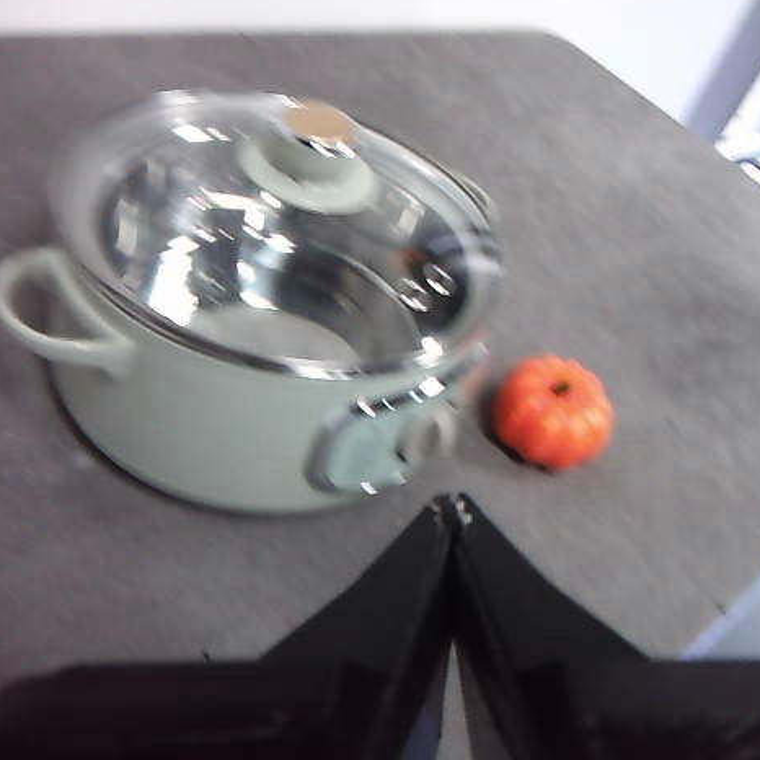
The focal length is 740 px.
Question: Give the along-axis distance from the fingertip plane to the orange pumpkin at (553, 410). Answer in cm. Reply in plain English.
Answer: To be level with the orange pumpkin at (553, 410), the gripper must still advance 33.7 centimeters.

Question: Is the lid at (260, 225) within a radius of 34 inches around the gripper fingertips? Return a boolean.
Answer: true

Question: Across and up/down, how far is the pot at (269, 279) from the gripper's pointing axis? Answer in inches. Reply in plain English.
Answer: The sideways and vertical offset from the gripper's axis to the pot at (269, 279) is 4.8 inches left and 1.9 inches down.

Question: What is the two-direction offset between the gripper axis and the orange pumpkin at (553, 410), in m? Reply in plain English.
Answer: To center the orange pumpkin at (553, 410) on the tool axis, the gripper moves 0.069 meters right and 0.126 meters down.

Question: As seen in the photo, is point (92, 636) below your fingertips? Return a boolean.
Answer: True.

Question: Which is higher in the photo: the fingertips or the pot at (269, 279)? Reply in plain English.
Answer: The pot at (269, 279) is higher in the photo.

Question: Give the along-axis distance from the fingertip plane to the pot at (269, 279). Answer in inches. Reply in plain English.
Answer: Only counting the approach direction, the pot at (269, 279) is forward of the fingertip plane by 14.9 inches.

